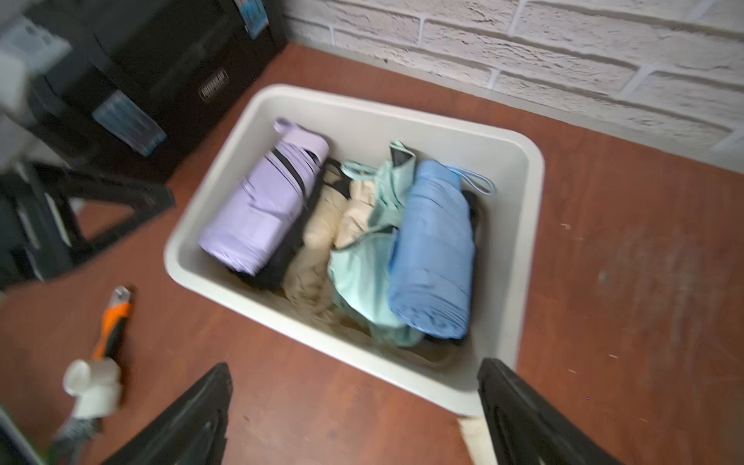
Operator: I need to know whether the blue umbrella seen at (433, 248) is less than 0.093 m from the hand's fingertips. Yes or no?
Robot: No
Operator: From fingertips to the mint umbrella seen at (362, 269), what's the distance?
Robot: Around 0.12 m
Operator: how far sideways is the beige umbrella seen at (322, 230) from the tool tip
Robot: Left 0.05 m
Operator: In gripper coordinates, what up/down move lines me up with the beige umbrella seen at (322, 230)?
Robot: Down 0.05 m
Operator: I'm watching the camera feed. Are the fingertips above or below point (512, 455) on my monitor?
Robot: Above
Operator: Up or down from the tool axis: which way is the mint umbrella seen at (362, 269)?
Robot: Down
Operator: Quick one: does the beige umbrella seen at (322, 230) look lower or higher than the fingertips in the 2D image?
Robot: Higher
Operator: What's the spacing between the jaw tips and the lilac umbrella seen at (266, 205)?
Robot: Around 0.20 m
